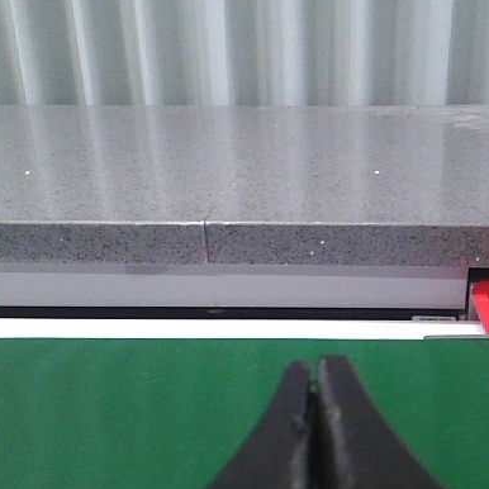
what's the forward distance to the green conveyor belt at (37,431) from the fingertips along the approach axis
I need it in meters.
0.162 meters
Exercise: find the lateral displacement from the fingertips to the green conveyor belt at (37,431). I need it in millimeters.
Left: 143 millimeters
